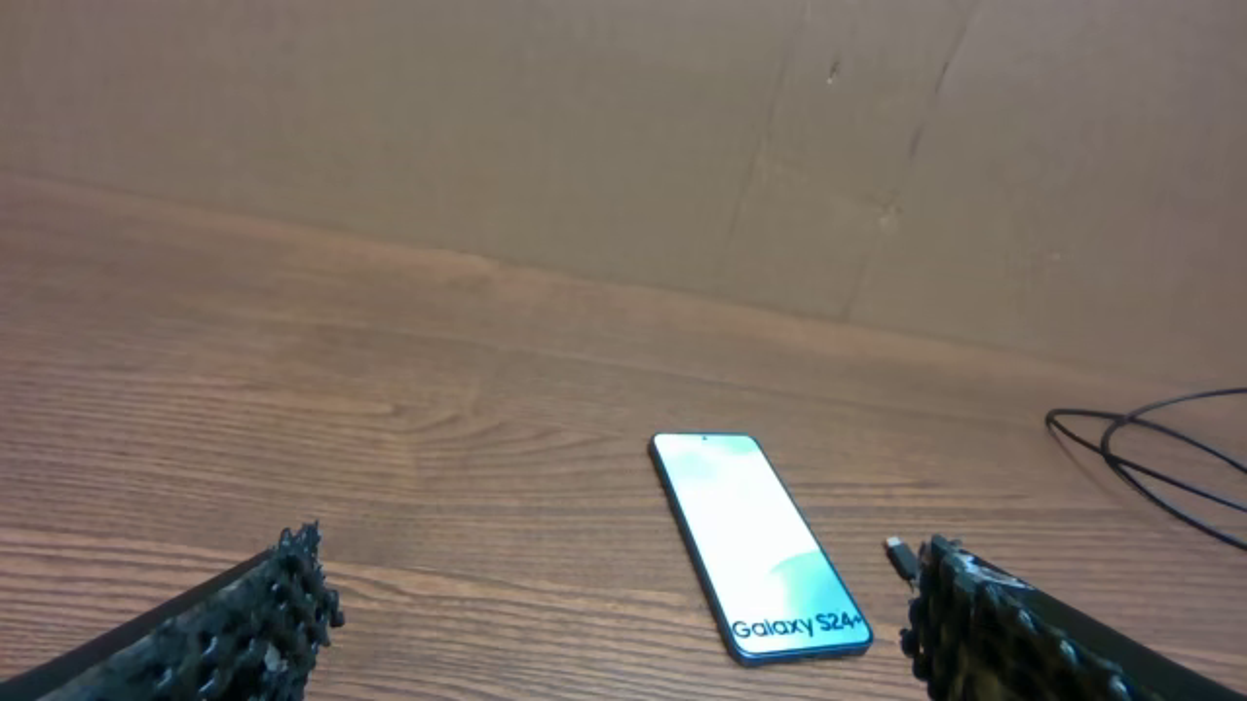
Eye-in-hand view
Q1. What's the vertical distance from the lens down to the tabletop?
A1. It's 248 mm up.

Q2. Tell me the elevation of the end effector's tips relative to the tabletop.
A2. I'd estimate 172 mm.

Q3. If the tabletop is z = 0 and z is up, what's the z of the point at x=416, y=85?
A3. It's 138 mm up.

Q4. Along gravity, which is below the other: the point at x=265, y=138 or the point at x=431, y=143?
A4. It's the point at x=265, y=138.

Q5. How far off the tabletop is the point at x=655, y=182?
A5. It's 98 mm up.

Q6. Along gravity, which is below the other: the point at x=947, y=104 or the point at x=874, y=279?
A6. The point at x=874, y=279 is lower.

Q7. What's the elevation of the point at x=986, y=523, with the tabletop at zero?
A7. It's 0 mm up.

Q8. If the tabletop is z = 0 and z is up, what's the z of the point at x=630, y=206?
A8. Its height is 71 mm.

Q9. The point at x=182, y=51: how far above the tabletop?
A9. It's 127 mm up.

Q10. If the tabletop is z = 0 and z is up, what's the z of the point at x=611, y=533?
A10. Its height is 0 mm.

